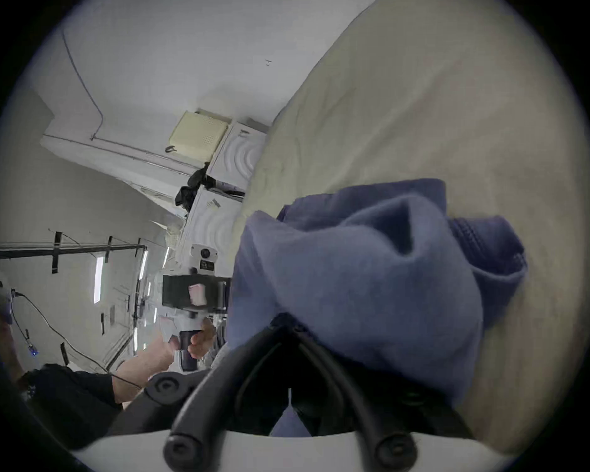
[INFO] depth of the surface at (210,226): 115 centimeters.
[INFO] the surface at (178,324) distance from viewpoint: 20 centimeters.
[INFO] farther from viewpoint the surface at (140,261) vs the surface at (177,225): The surface at (140,261).
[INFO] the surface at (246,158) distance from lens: 128 centimeters.
